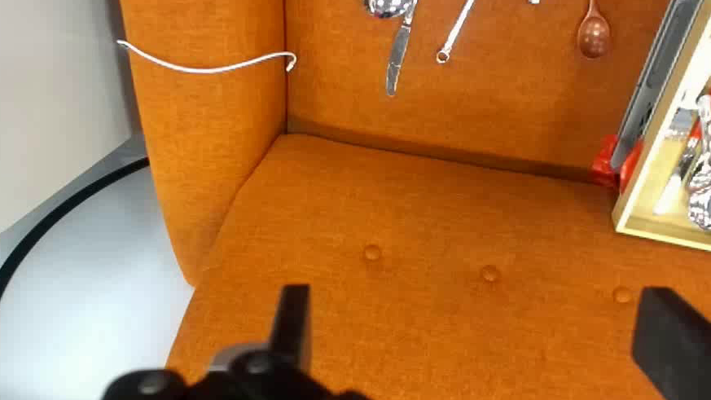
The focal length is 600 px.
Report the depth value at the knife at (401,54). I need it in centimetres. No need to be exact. Roughly 94 cm from the viewpoint.
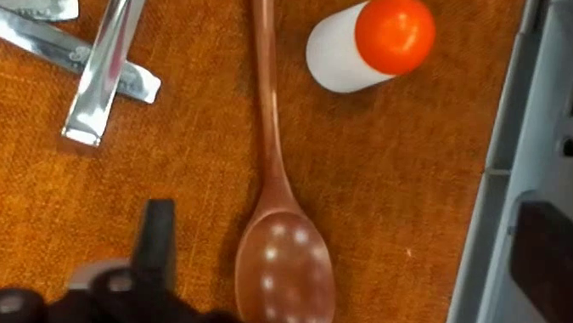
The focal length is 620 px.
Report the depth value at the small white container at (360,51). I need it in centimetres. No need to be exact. Roughly 22 cm from the viewpoint.
